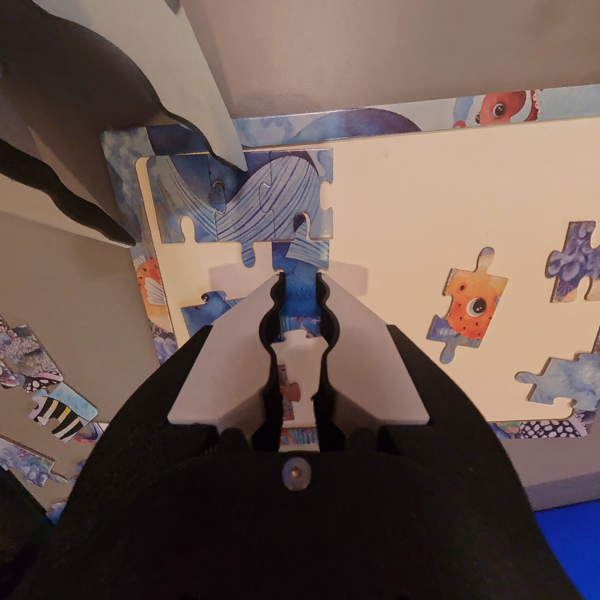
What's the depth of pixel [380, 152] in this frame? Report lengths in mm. ~134 millimeters
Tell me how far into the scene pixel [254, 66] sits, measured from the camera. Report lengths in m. ~0.125 meters
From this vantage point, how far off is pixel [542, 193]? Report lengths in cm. ~13.8 centimeters
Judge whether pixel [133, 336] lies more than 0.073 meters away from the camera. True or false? true
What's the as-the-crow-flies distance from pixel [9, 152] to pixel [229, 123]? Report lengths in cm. ~7.8 centimeters
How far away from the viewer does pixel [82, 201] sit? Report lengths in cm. ~11.5 centimeters
